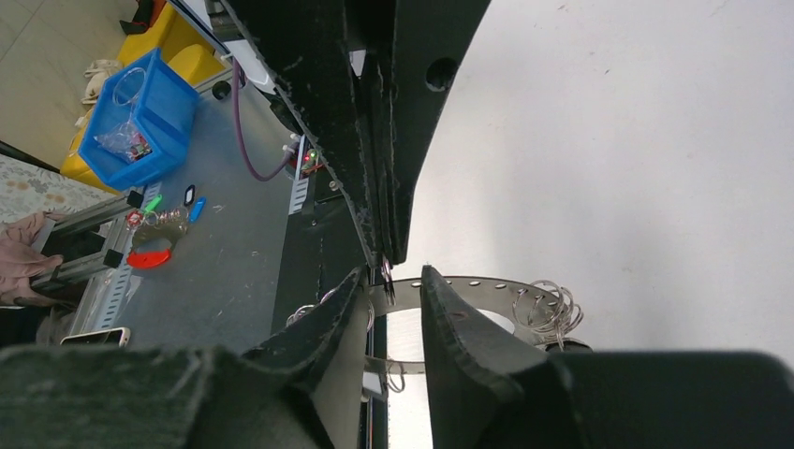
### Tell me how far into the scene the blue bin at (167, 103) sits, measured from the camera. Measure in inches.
The blue bin at (167, 103) sits about 30.2 inches away.

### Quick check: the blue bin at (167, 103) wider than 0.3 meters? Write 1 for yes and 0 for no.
0

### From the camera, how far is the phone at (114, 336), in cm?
Approximately 60.4 centimeters.

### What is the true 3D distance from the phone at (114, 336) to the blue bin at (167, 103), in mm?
Looks like 434 millimeters.

